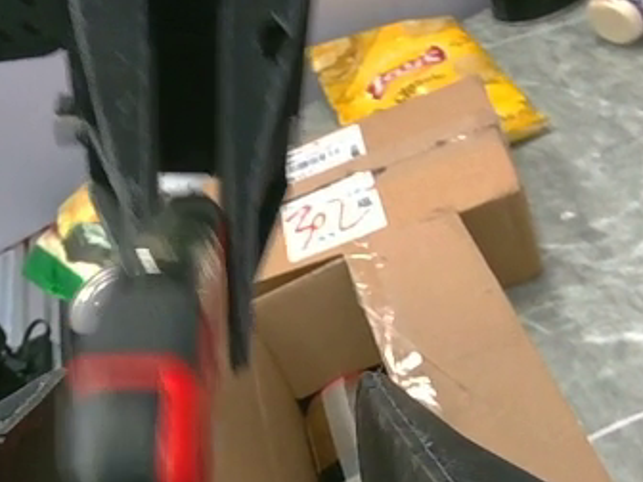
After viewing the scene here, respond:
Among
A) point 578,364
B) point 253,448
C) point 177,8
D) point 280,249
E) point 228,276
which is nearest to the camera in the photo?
point 228,276

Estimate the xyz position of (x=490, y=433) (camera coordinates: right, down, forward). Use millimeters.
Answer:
(87, 101, 396)

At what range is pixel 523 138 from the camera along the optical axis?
2.278 ft

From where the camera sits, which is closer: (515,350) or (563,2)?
(515,350)

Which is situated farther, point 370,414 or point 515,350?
point 515,350

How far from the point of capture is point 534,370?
413 mm

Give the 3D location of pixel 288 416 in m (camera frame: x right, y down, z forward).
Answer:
(-0.023, 0.118, 0.502)

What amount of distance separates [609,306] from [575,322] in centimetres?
2.5

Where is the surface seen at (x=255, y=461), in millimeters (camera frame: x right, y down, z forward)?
(-37, 122, 407)

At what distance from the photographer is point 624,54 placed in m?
0.721

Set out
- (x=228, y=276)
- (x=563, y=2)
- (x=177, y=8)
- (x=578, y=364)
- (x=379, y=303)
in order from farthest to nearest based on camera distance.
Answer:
(x=563, y=2)
(x=578, y=364)
(x=379, y=303)
(x=177, y=8)
(x=228, y=276)

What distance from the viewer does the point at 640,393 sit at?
0.497 m

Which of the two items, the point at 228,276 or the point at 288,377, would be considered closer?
the point at 228,276

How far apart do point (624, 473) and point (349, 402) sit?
0.577ft

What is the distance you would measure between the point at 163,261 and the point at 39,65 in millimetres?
739

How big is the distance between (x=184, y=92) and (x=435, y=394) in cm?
26.1

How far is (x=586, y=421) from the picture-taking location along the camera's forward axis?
0.496 meters

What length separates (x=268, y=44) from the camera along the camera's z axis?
0.189m

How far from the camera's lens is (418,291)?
479 mm

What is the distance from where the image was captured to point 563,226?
0.612 m

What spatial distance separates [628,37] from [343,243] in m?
0.356

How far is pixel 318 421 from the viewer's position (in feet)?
1.723

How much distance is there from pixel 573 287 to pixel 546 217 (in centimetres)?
7.8
